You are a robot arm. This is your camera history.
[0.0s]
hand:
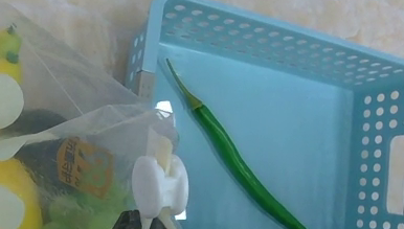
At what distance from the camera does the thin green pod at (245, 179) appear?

around 44.3 centimetres

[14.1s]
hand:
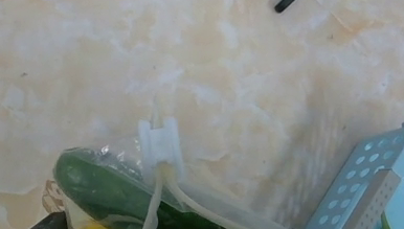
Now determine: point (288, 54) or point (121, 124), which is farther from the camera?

point (288, 54)

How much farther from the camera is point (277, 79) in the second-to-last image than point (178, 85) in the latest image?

12.7 centimetres

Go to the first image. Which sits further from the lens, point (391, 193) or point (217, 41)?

point (391, 193)

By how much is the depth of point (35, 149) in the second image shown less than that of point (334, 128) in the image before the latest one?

20.6 centimetres

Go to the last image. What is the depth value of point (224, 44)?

around 38.5 centimetres

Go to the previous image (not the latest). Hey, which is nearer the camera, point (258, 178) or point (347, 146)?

point (258, 178)

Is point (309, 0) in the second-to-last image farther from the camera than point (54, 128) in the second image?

yep

